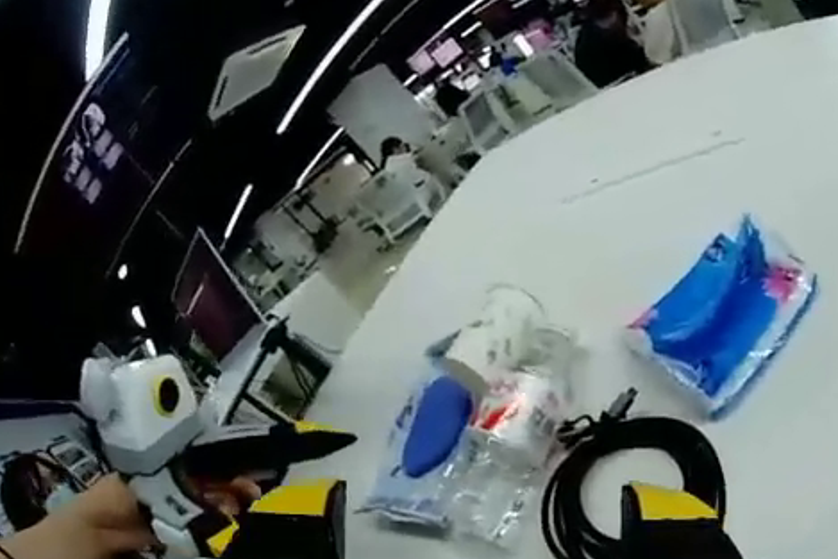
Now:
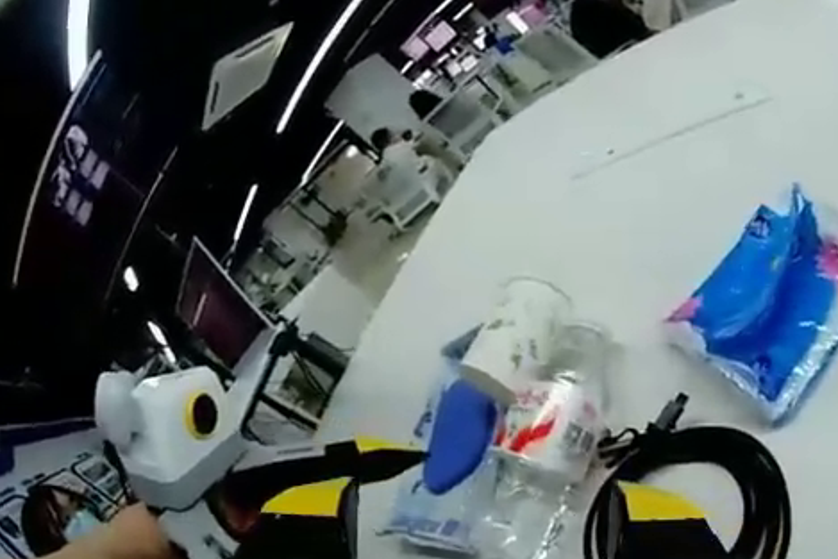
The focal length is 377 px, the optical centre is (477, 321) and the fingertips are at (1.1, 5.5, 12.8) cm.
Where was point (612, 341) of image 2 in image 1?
[577, 343]
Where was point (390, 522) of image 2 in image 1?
[369, 501]
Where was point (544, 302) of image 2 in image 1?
[521, 308]
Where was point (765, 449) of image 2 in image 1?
[704, 438]
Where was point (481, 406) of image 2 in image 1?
[460, 398]
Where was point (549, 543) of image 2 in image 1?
[511, 516]
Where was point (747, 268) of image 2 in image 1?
[700, 287]
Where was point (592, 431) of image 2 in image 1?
[554, 418]
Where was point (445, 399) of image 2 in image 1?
[427, 393]
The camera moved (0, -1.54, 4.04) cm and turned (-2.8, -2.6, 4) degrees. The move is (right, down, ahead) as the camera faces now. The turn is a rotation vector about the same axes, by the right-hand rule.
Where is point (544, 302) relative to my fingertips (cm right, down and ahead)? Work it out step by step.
Same point in image 1: (521, 308)
Lens distortion: small
Without the rotation = (521, 308) rotated by (2.8, 2.6, -4) degrees = (537, 286)
Disparity in y = 286 - 302 = -16 px
Pixels from centre = 286 - 321 = -35 px
Depth = (focal length · move down - pixels from centre · move ahead) / disparity = (377 · (-1.54) - (-35) · 4.04) / (-16) = (-580.58 - (-141.4)) / (-16) = -439.18 / (-16) = 27.4 cm
Right of the camera = (x - centre x) · depth / focal length = (544 - 477) · 27.4 / 377 = 4.9 cm
Down from the camera = (y - centre y) · depth / focal length = (302 - 321) · 27.4 / 377 = -1.4 cm
Offset = (right, down, depth) - fingertips = (4.9, -1.4, 27.4) - (1.1, 5.5, 12.8) = (3.8, -6.9, 14.6) cm
Would closing now pinch that exact spot? no
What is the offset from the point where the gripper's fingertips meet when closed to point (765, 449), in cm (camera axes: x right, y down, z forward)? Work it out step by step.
Same point in image 1: (704, 438)
Lens distortion: too large to triangulate
Estimated depth ≈ 14.1 cm
Right of the camera ≈ 14.6 cm
Down from the camera ≈ 6.5 cm
Offset = (right, down, depth) - fingertips = (14.6, 6.5, 14.1) - (1.1, 5.5, 12.8) = (13.5, 1.0, 1.3) cm
Would closing now pinch that exact spot? no
